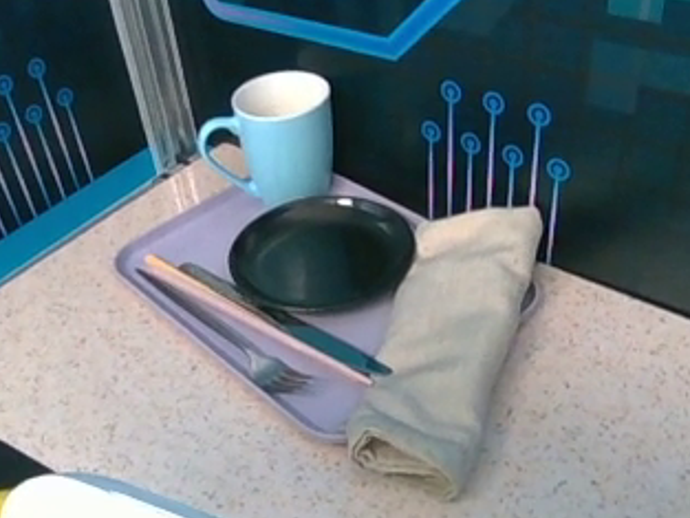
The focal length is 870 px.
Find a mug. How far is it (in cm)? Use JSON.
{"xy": [274, 133], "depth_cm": 71.5}
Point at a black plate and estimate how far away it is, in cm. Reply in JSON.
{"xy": [322, 252], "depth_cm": 71.2}
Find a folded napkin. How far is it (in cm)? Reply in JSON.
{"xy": [444, 336], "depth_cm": 59.6}
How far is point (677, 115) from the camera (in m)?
0.542
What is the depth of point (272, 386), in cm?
61.4
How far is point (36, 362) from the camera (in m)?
0.683
